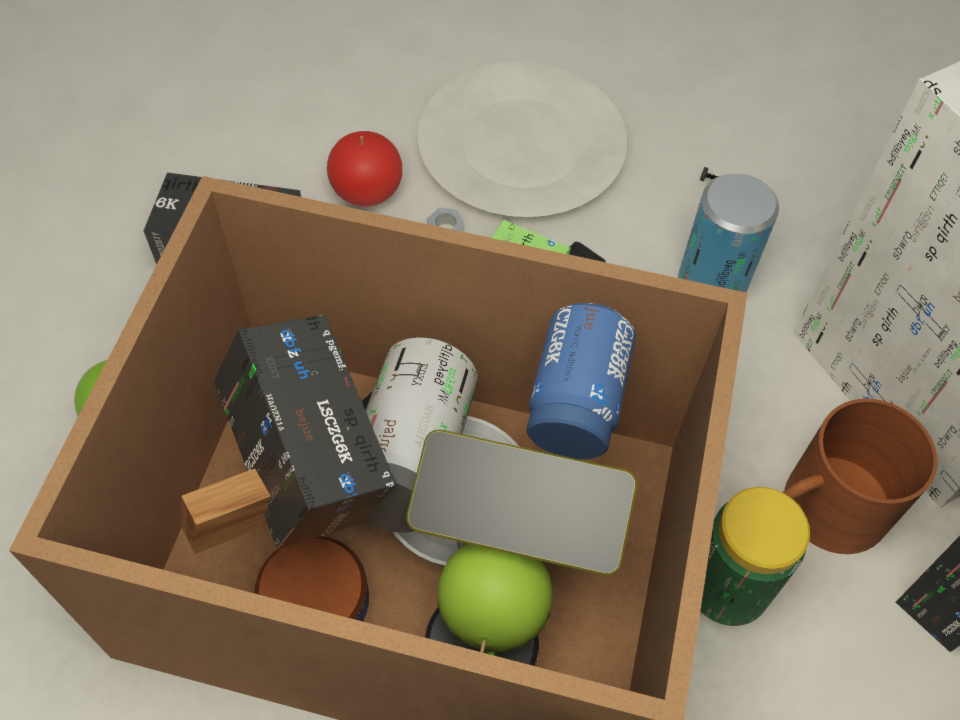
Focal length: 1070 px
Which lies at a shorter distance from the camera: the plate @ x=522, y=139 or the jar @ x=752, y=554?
The jar
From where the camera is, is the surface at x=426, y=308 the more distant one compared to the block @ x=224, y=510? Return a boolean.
True
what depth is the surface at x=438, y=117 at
Approx. 110.1 cm
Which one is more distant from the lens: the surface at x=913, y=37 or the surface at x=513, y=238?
The surface at x=913, y=37
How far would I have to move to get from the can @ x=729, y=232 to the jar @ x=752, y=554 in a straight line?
Approx. 29.1 cm
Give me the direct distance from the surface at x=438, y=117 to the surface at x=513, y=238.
Approx. 22.7 cm
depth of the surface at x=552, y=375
Approx. 71.3 cm
